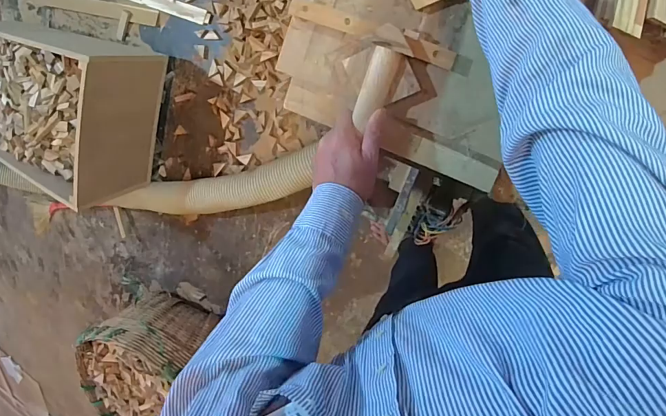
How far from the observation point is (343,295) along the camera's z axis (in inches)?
65.11

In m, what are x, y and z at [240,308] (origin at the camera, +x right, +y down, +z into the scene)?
(-0.099, 0.109, 0.440)

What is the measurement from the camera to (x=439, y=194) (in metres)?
0.843

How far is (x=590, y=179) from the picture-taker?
0.256m

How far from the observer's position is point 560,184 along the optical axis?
0.267 m

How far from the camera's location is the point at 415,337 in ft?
1.337

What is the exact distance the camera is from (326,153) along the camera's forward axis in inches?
21.74

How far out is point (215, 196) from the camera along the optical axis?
59.73 inches

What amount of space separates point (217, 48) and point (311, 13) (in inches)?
42.62

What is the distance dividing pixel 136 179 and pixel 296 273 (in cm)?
134.8

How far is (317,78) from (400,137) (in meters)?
0.146

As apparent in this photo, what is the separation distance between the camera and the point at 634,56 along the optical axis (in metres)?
0.449

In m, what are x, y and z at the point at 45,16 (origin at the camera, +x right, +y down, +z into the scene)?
(-1.613, -1.006, 1.777)

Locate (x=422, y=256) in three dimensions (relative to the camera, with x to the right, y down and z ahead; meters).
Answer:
(0.298, 0.165, 1.403)

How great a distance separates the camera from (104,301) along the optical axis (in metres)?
2.158
